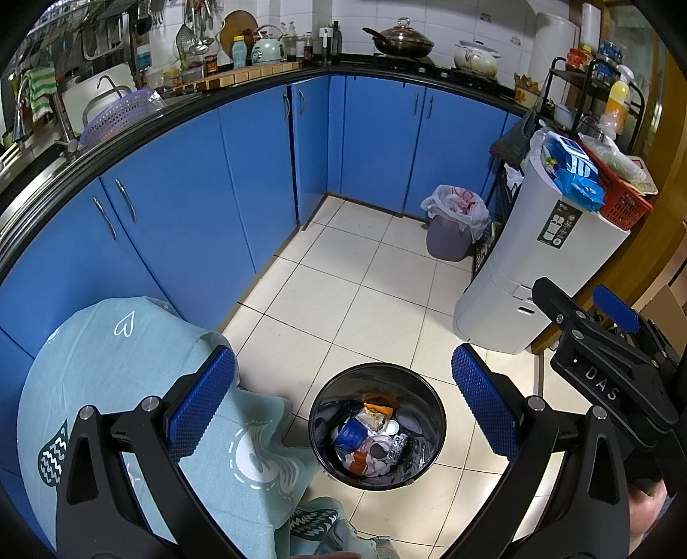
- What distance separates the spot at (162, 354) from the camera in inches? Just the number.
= 10.8
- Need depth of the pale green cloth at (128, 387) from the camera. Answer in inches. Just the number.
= 9.3
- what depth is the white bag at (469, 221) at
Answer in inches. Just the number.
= 40.1
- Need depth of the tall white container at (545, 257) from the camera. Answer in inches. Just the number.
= 22.2
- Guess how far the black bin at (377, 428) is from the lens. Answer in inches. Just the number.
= 20.8
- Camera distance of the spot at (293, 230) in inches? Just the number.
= 52.1
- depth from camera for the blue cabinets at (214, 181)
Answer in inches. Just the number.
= 26.0
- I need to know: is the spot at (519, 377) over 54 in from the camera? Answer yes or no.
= no
